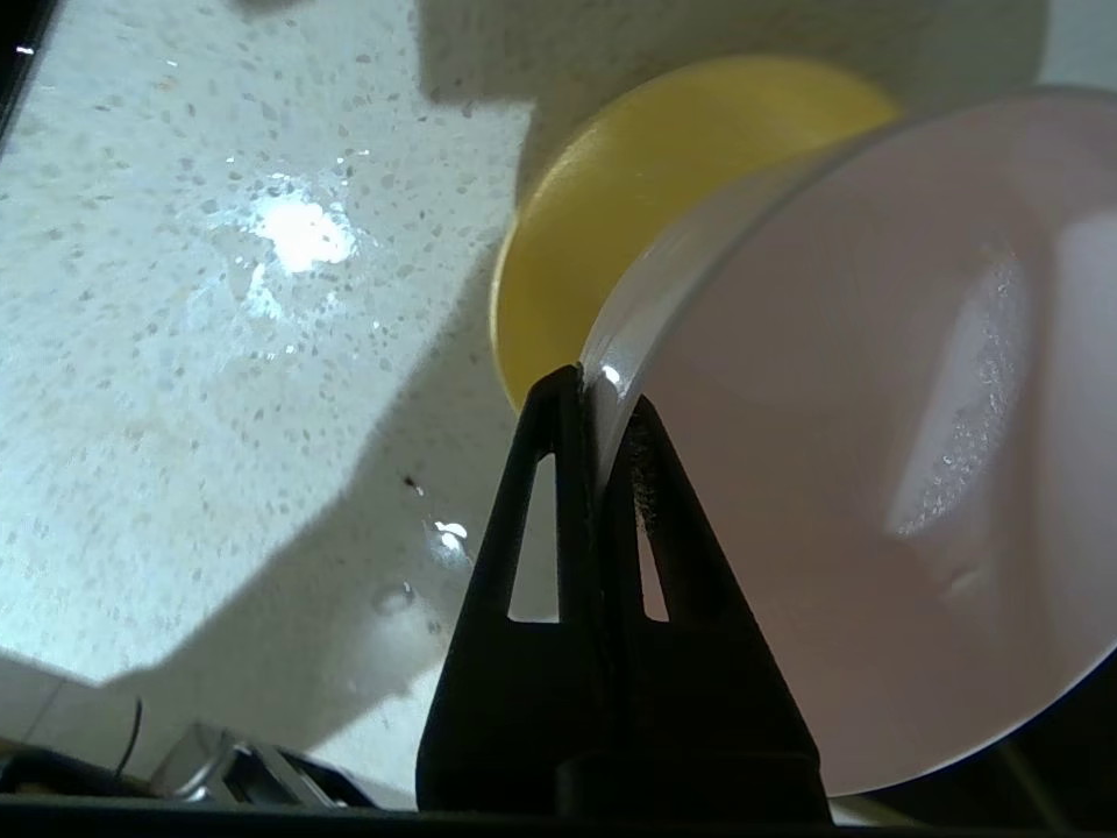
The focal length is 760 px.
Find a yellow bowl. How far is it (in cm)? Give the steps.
Position in the image: (730, 114)
Endpoints: (491, 313), (812, 63)
Apparent size = sqrt((812 - 491)**2 + (313 - 63)**2) = 407 px
True size ~ 11.5 cm
Depth = focal length * true size / apparent size = 760 * 11.5 / 407 = 21.5 cm
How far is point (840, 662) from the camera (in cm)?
17.1
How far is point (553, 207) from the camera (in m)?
0.225
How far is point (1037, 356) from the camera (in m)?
0.156
